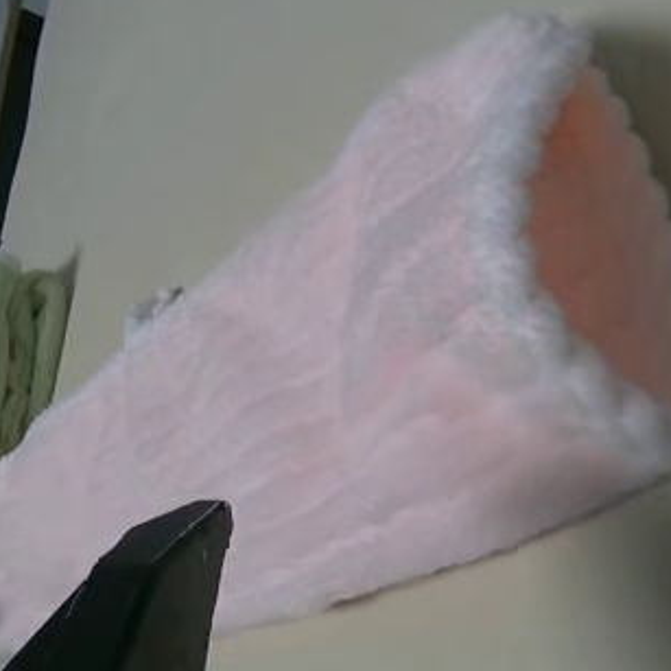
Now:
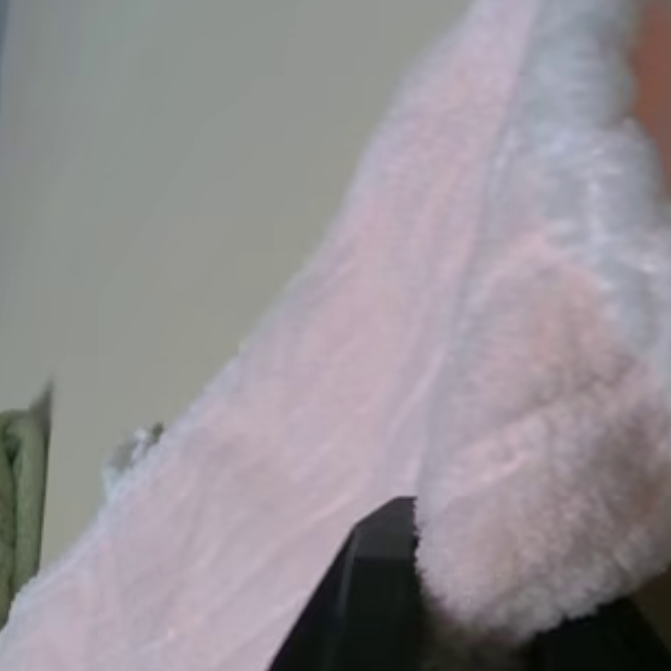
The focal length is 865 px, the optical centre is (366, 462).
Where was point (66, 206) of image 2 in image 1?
[112, 87]
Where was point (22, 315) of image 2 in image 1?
[56, 187]
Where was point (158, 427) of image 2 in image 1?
[178, 289]
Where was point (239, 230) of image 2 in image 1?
[269, 123]
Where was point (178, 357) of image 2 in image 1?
[201, 230]
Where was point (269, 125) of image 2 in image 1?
[308, 34]
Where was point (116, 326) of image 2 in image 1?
[148, 201]
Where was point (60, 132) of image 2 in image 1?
[113, 15]
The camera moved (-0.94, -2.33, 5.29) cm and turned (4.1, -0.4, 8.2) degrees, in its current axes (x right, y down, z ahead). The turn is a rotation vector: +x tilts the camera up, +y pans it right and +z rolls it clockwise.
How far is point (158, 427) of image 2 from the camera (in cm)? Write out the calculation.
Match in image 1: (178, 289)
Lens distortion: small
Corrected for the turn = (178, 289) rotated by (-4.1, 0.4, -8.2) degrees = (168, 380)
Parallax in y = 380 − 427 = -47 px
Pixels from centre = 380 − 462 = -82 px
Depth = (focal length × move down − pixels from centre × move ahead) ÷ parallax = (865 × (-2.33) − (-82) × 5.29) ÷ (-47) = (-2015.45 − (-433.78)) ÷ (-47) = -1581.67 ÷ (-47) = 33.7 cm
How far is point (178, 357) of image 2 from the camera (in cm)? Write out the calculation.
Match in image 1: (201, 230)
Lens distortion: small
Corrected for the turn = (201, 230) rotated by (-4.1, 0.4, -8.2) degrees = (183, 320)
Parallax in y = 320 − 357 = -37 px
Pixels from centre = 320 − 462 = -142 px
Depth = (focal length × move down − pixels from centre × move ahead) ÷ parallax = (865 × (-2.33) − (-142) × 5.29) ÷ (-37) = (-2015.45 − (-751.18)) ÷ (-37) = -1264.27 ÷ (-37) = 34.2 cm
